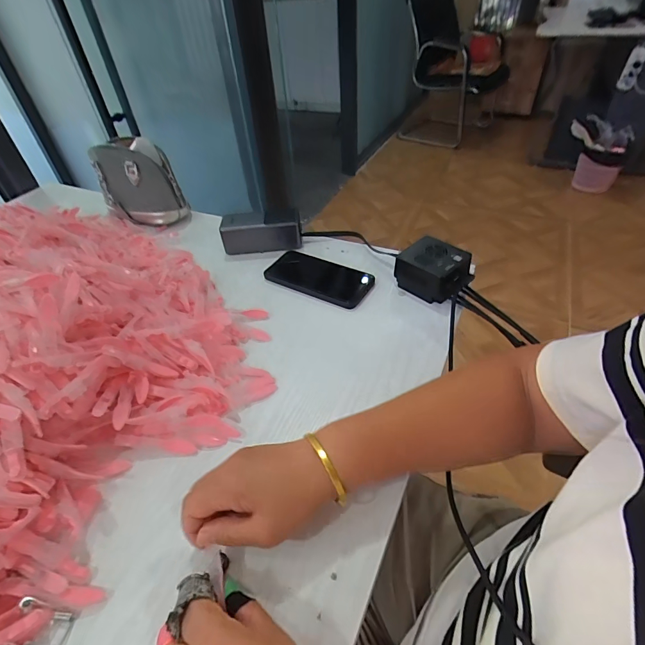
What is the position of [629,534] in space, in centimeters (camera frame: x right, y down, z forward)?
(15.9, 11.0, 19.6)

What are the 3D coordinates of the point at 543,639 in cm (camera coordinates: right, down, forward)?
(12.7, 18.2, 21.7)

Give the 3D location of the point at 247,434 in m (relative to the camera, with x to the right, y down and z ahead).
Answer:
(-0.077, 0.115, 0.388)

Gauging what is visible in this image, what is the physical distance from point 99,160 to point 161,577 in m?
0.669

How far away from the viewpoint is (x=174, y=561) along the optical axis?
12.09 inches

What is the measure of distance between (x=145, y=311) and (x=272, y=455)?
0.275 meters

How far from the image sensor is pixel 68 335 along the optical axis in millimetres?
402

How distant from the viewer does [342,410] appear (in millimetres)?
411

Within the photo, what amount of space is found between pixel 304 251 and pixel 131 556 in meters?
0.449

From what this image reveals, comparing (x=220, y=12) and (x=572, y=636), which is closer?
(x=572, y=636)

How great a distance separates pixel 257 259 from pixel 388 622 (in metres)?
0.523

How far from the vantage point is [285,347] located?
0.477 metres

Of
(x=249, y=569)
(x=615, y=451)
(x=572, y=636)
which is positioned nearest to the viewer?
(x=572, y=636)

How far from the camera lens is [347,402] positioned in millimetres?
417

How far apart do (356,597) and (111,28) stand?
1987 mm

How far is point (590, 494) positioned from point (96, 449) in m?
0.417

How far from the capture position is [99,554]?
0.316 metres

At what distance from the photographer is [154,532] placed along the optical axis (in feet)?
1.078

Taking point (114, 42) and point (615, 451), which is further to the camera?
point (114, 42)

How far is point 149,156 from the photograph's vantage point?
0.649 meters

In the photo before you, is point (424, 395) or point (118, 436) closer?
point (424, 395)

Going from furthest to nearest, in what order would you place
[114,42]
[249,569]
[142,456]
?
[114,42], [142,456], [249,569]

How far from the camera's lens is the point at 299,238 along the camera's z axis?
24.74 inches
